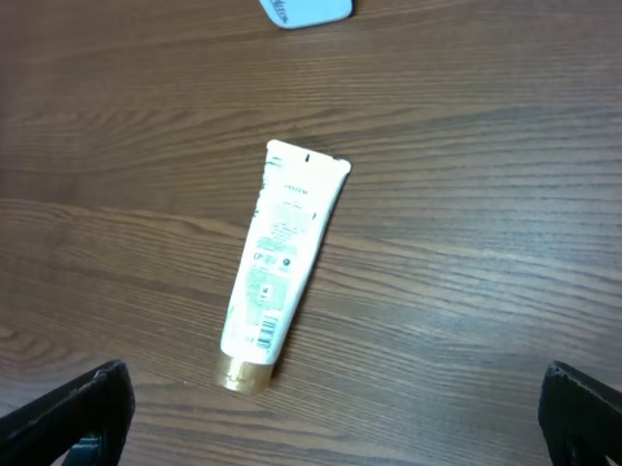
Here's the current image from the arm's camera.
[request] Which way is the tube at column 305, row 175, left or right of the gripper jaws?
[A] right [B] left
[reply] B
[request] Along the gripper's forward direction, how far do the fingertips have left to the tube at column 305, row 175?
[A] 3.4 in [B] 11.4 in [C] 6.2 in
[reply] B
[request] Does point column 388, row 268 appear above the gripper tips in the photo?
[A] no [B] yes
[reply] B
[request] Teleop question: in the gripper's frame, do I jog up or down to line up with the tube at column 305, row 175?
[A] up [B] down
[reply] B
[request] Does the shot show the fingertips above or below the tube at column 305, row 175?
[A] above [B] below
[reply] B
